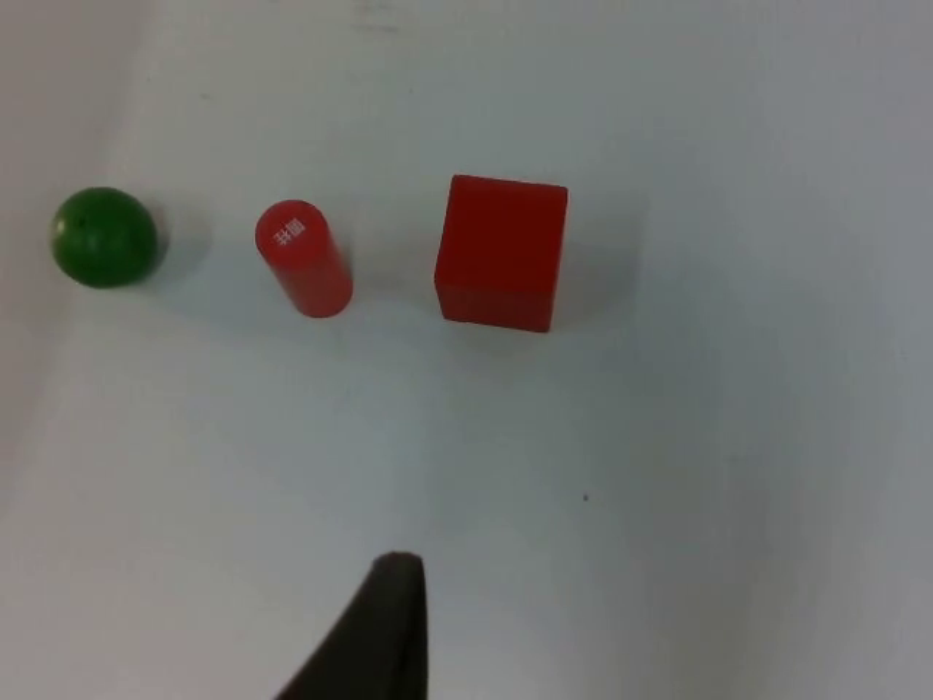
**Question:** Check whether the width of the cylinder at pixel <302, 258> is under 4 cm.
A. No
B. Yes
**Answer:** B. Yes

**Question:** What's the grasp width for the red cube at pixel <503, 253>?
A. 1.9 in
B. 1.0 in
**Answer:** A. 1.9 in

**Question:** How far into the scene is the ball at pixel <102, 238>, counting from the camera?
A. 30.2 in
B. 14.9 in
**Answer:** B. 14.9 in

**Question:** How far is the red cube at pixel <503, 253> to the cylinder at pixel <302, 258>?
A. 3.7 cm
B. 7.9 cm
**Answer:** B. 7.9 cm

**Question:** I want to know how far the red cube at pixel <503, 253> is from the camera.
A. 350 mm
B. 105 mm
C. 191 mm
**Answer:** A. 350 mm

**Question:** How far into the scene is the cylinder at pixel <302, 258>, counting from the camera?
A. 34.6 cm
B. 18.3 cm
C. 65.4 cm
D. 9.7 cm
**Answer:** A. 34.6 cm

